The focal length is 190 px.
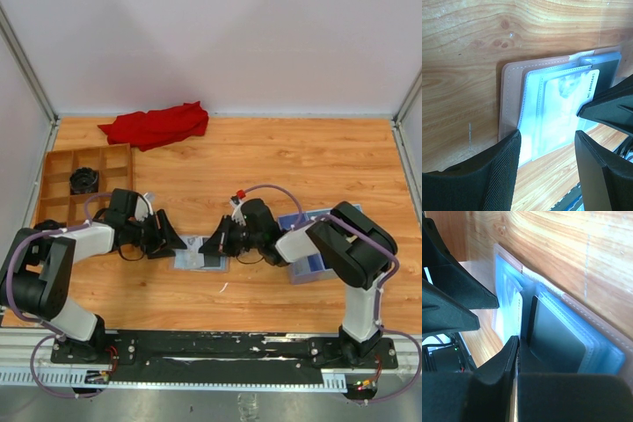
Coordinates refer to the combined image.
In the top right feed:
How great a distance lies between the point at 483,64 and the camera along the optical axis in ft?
0.357

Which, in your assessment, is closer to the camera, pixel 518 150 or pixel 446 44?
pixel 446 44

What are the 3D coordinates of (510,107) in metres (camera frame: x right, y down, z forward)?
(-0.011, 0.001, 0.135)

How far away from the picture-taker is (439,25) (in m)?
0.087

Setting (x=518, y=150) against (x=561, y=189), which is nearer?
(x=518, y=150)

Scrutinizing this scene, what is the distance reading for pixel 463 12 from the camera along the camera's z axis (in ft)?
0.297

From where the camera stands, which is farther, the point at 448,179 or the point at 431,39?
the point at 431,39

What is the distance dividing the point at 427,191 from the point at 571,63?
0.137m

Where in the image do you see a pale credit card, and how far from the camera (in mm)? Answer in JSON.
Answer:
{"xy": [588, 86], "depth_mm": 166}

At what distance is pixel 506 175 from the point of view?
10.1 centimetres

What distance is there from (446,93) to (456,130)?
26 mm

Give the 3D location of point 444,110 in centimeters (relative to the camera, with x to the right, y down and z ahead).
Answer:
(-4.4, 0.3, 10.7)

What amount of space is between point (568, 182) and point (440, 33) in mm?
285

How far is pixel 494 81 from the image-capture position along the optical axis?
0.119m

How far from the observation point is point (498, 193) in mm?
87

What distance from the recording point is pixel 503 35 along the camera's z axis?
0.358 ft

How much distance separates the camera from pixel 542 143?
17.7 cm

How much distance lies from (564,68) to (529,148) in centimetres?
7.5
